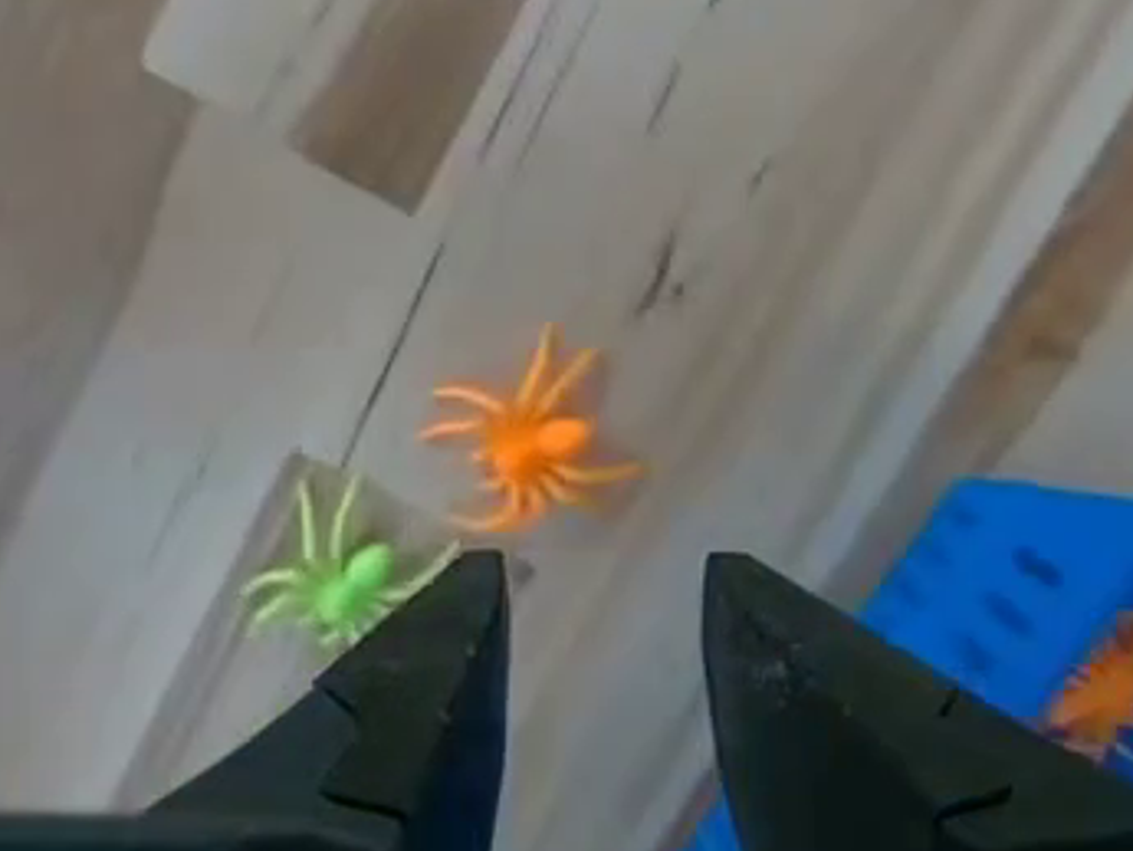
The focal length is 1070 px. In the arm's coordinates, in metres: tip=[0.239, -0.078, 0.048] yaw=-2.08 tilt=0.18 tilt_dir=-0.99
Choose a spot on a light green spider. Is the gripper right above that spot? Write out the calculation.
Light green spider: at (323, 586)
Spot straight below the gripper: (554, 472)
Error right in the image ≈ -0.037 m
Error up in the image ≈ -0.018 m
Image right, in the arm's axes = (cos(yaw), sin(yaw)) = (cos(-2.08), sin(-2.08)) = (-0.487, -0.873)
Image up, in the arm's axes = (-sin(yaw), cos(yaw)) = (0.873, -0.487)
Move = error right × image right + error up × image up = -0.037 × (-0.487, -0.873) + (-0.018) × (0.873, -0.487) = (0.002, 0.041) m
Goal = tip + move = (0.239, -0.078) + (0.002, 0.041) = (0.241, -0.037) m
Length of the move = √(0.002² + 0.041²) = 0.041 m
Lined up (within 0.02 m)? 0.041 ≥ 0.02, so no
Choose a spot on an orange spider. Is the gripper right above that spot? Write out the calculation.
Orange spider: at (520, 438)
Spot straight below the gripper: (554, 472)
Error right in the image ≈ -0.005 m
Error up in the image ≈ 0.005 m
Image right, in the arm's axes = (cos(yaw), sin(yaw)) = (cos(-2.08), sin(-2.08)) = (-0.487, -0.873)
Image up, in the arm's axes = (-sin(yaw), cos(yaw)) = (0.873, -0.487)
Move = error right × image right + error up × image up = -0.005 × (-0.487, -0.873) + 0.005 × (0.873, -0.487) = (0.007, 0.002) m
Goal = tip + move = (0.239, -0.078) + (0.007, 0.002) = (0.246, -0.076) m
Length of the move = √(0.007² + 0.002²) = 0.007 m
Lined up (within 0.02 m)? 0.007 < 0.02, so yes
